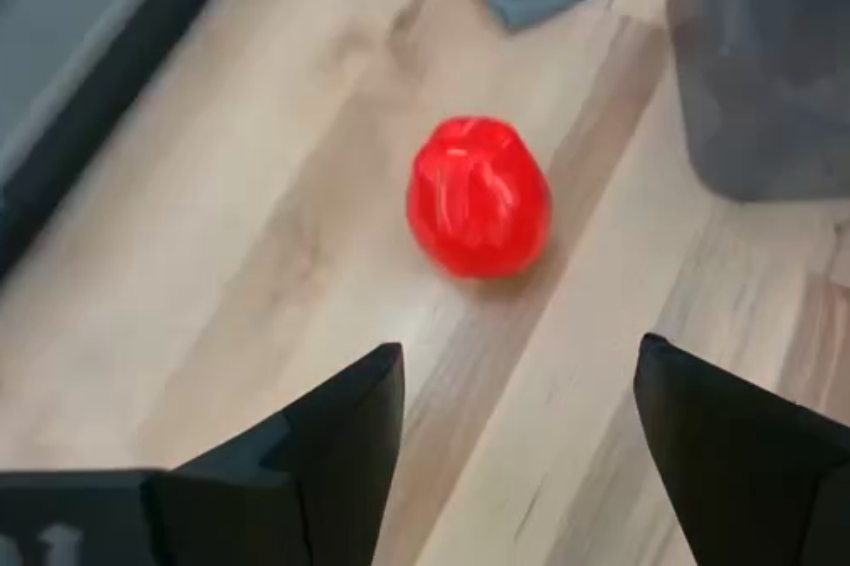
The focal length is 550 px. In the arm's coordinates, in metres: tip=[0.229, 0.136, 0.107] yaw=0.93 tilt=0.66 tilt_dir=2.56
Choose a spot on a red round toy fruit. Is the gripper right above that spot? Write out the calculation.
Red round toy fruit: at (477, 187)
Going straight down, the gripper lands at: (505, 406)
Offset right in the image: about -0.009 m
Offset up in the image: about 0.071 m
Image right, in the arm's axes = (cos(yaw), sin(yaw)) = (cos(0.93), sin(0.93)) = (0.598, 0.802)
Image up, in the arm's axes = (-sin(yaw), cos(yaw)) = (-0.802, 0.598)
Move = offset right * image right + offset up * image up = -0.009 * (0.598, 0.802) + 0.071 * (-0.802, 0.598) = (-0.062, 0.035) m
Target = tip + move = (0.229, 0.136) + (-0.062, 0.035) = (0.167, 0.171) m
Distance to move = sqrt((-0.062)^2 + 0.035^2) = 0.071 m
Lined up (within 0.02 m)? 0.071 >= 0.02, so no
